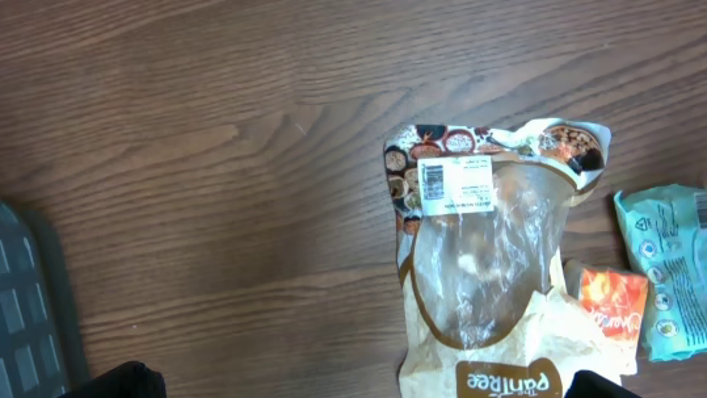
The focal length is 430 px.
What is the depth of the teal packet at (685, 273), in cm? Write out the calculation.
Physical span ≈ 11.6 cm
Edge pixels: (671, 186), (698, 352)
Apparent span = √((698 − 671)² + (352 − 186)²) = 168 px
Distance from the camera = focal length × physical span ÷ apparent span = 430 × 11.6 ÷ 168 = 29.7 cm
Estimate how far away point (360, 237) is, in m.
0.322
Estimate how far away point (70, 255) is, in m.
0.329
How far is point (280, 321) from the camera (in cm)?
32.9
